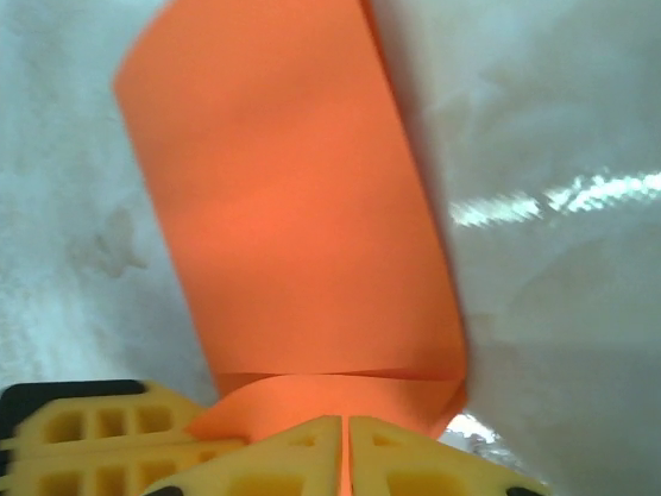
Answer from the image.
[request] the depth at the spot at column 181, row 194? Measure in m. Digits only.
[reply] 0.148
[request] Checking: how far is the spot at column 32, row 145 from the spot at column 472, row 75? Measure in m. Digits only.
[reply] 0.233
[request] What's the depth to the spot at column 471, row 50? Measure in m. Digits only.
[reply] 0.083
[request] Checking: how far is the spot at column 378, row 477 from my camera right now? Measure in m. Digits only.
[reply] 0.065
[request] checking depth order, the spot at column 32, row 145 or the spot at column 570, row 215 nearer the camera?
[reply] spot at column 570, row 215
